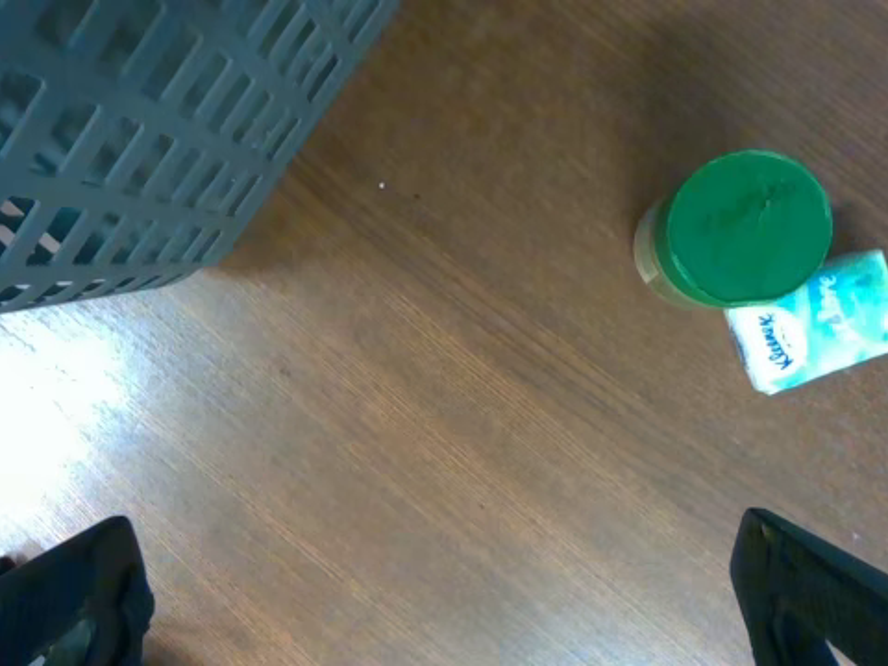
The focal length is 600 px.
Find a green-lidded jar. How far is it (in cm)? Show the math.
Pixel: (733, 239)
Endpoints: (688, 180), (785, 294)
Size in the image = √((785 − 688)² + (294 − 180)²) = 150 px
True size ≈ 6.3 cm
Distance from the camera = focal length × true size ÷ size in the image = 600 × 6.3 ÷ 150 = 25.2 cm
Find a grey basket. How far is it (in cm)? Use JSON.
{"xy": [80, 130], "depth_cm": 18.2}
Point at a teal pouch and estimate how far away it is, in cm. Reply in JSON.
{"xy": [837, 324], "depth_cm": 29.7}
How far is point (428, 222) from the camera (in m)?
0.36
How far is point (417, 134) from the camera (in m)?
0.36
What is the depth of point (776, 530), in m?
0.09
